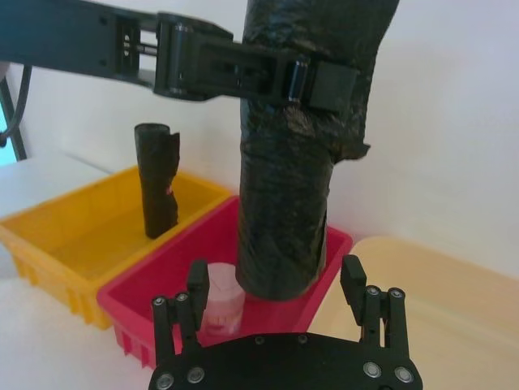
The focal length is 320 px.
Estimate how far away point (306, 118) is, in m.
0.14
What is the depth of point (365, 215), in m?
0.41
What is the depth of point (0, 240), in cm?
33.8
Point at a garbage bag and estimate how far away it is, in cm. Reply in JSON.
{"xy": [293, 145], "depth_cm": 13.9}
